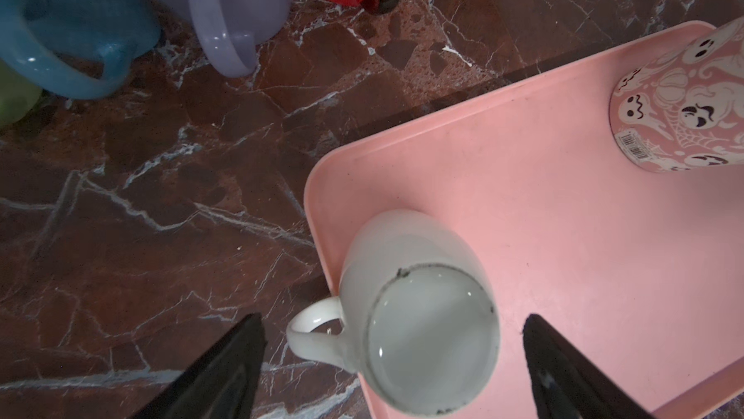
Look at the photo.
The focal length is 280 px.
the white mug @ (425, 313) offset left or right of the fingertips - Right: 10 millimetres.
the white mug @ (425, 313) depth along approach from the gripper tips - 8 millimetres.
